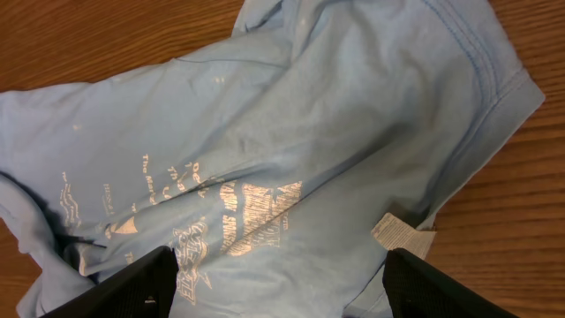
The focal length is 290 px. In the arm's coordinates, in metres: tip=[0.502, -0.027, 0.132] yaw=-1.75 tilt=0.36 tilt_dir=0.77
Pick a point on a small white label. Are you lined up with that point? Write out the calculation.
Small white label: at (395, 234)
Where the gripper would land: (332, 166)
Gap right in the image ≈ 0.049 m
Gap up in the image ≈ -0.046 m
Image right, in the arm's axes = (cos(yaw), sin(yaw)) = (cos(-1.75), sin(-1.75)) = (-0.178, -0.984)
Image up, in the arm's axes = (-sin(yaw), cos(yaw)) = (0.984, -0.178)
Move = gap right × image right + gap up × image up = 0.049 × (-0.178, -0.984) + (-0.046) × (0.984, -0.178) = (-0.054, -0.040) m
Goal = tip + move = (0.502, -0.027) + (-0.054, -0.040) = (0.448, -0.067) m
Distance to move = √((-0.054)² + (-0.040)²) = 0.067 m
Lined up (within 0.02 m)? 0.067 ≥ 0.02, so no
